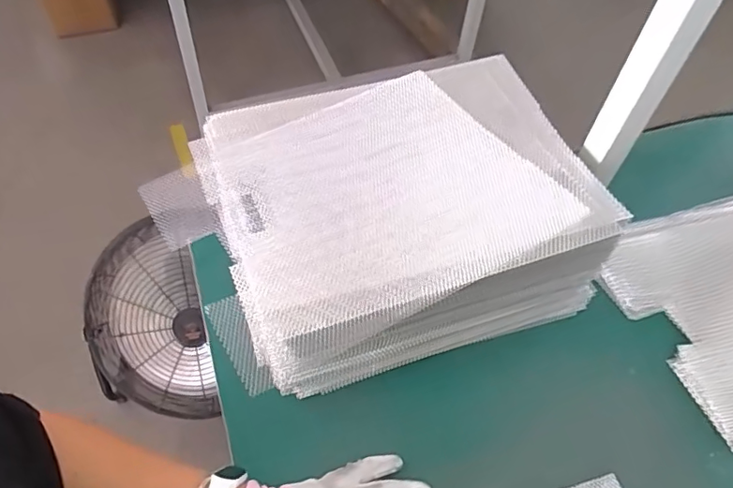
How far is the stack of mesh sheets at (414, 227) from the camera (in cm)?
55.6
